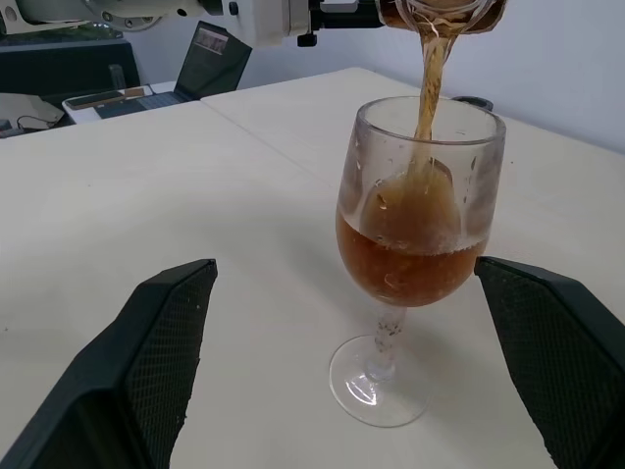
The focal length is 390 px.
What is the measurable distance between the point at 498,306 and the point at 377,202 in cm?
8.1

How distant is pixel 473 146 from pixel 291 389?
191mm

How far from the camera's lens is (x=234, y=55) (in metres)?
1.03

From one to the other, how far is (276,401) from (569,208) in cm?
39.4

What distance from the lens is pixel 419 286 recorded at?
0.573 feet

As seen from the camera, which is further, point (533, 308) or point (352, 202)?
point (352, 202)

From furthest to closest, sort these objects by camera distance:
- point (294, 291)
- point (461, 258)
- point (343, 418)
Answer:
point (294, 291) → point (343, 418) → point (461, 258)

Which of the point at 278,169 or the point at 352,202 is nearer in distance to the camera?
the point at 352,202

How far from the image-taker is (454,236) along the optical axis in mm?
166

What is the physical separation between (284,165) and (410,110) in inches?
13.68

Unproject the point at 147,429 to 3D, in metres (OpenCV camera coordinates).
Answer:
(-0.027, 0.032, 0.063)

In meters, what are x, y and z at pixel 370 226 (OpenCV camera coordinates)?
(0.026, -0.004, 0.172)

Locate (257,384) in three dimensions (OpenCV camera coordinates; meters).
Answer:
(-0.037, 0.101, 0.260)

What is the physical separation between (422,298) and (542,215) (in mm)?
323

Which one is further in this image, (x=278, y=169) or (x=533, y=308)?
(x=278, y=169)

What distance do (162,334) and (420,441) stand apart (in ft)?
0.70

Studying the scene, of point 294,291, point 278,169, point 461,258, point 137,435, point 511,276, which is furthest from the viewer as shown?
point 278,169

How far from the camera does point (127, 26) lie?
246 millimetres

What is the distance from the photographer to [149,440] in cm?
6.4

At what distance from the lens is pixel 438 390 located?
258 millimetres

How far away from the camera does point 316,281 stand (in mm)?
338

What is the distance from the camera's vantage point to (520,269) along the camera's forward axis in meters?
0.09

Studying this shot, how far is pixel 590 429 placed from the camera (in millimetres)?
63
